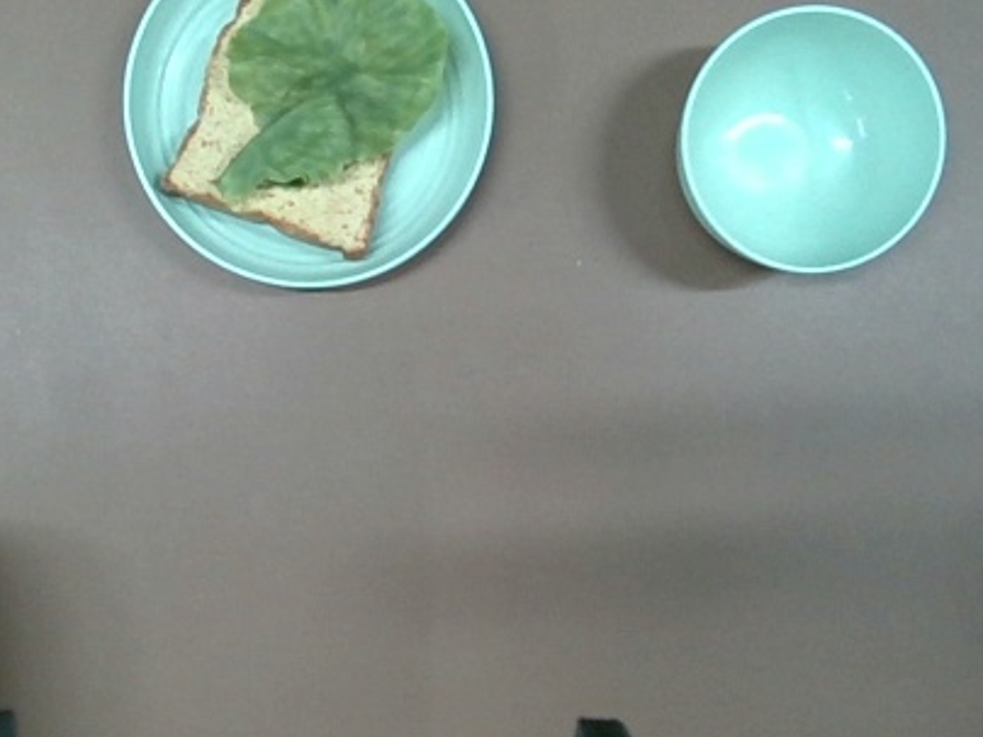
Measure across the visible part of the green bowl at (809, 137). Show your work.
True size ~ 13.3 cm
Edge pixels: (811, 6), (811, 273)
Apparent size = 273 - 6 = 267 px
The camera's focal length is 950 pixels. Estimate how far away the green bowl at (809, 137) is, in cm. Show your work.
Depth = focal length * true size / apparent size = 950 * 13.3 / 267 = 47.3 cm
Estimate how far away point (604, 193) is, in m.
0.530
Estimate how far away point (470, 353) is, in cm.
53.6
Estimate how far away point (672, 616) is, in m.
0.543
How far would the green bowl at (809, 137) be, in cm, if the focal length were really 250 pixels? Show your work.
Depth = focal length * true size / apparent size = 250 * 13.3 / 267 = 12.5 cm
